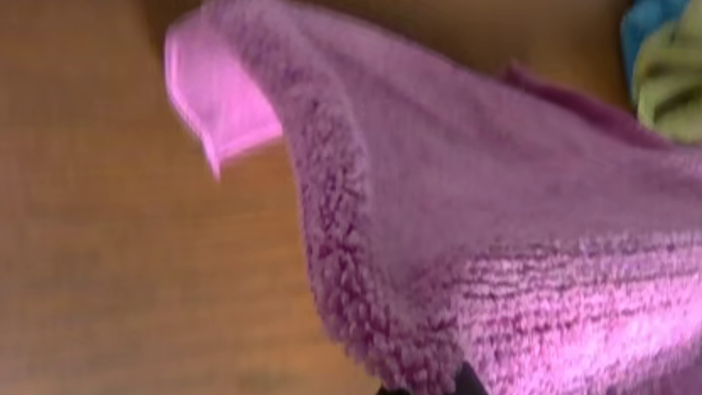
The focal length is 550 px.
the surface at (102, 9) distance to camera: 25.1 cm.
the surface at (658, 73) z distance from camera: 46.1 cm.
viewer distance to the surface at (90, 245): 24.9 cm.
